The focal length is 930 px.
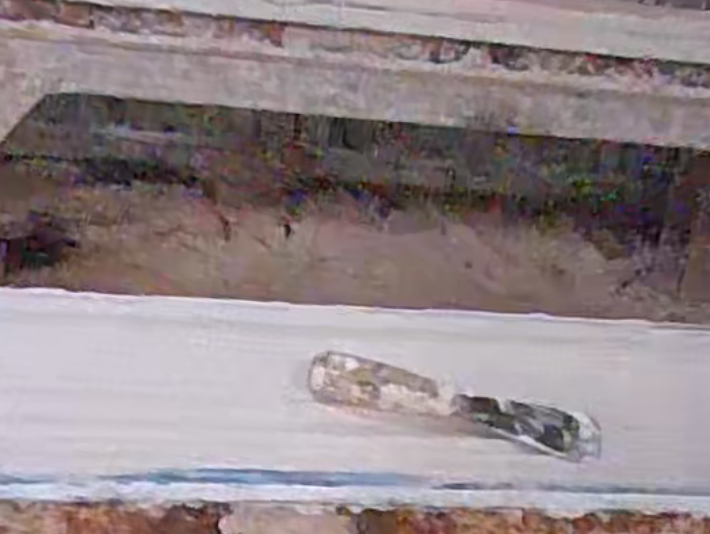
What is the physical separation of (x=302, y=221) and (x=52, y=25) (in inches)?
43.64

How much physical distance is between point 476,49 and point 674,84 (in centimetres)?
36.8

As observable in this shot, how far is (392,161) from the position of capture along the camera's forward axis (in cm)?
230.6

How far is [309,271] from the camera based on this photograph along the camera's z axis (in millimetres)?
2403

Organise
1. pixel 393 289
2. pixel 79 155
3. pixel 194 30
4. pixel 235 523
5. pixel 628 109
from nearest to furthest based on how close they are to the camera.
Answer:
pixel 235 523, pixel 194 30, pixel 628 109, pixel 79 155, pixel 393 289

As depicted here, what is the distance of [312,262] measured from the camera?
2401mm

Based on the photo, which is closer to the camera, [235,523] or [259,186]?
[235,523]

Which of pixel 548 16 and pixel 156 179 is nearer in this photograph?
pixel 548 16

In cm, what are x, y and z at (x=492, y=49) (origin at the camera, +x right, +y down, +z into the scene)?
(20.8, -32.9, 140.9)

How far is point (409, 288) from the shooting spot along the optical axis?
8.015 feet

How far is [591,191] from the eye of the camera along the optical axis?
224.7 centimetres

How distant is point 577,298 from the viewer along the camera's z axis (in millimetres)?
2340

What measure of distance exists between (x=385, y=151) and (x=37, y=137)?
2.706ft

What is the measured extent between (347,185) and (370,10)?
94.6 cm

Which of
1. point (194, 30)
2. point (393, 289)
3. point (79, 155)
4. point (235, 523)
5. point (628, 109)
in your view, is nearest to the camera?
point (235, 523)

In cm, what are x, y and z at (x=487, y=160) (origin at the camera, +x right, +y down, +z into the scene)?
(32.1, -25.9, 226.7)

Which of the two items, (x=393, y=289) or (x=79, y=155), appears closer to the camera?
(x=79, y=155)

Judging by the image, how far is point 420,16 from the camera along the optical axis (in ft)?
4.676

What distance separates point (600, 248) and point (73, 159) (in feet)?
4.189

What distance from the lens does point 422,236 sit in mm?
2396

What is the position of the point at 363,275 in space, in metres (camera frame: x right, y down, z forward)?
(0.023, 0.023, 2.425)

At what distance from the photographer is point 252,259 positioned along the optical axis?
237.7 centimetres

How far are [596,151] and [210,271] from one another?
0.998 meters
